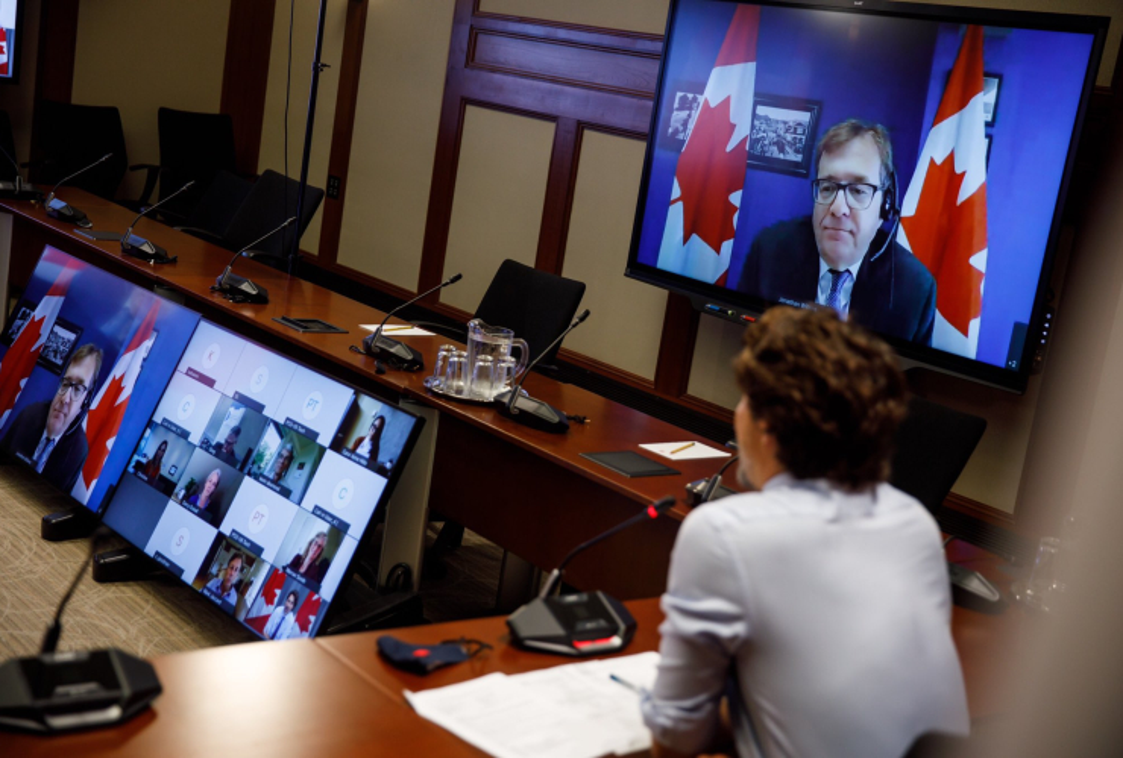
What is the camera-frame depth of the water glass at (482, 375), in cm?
297.9
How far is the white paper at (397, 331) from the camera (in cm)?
362.5
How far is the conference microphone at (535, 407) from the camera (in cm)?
279.3
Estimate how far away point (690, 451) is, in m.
2.799
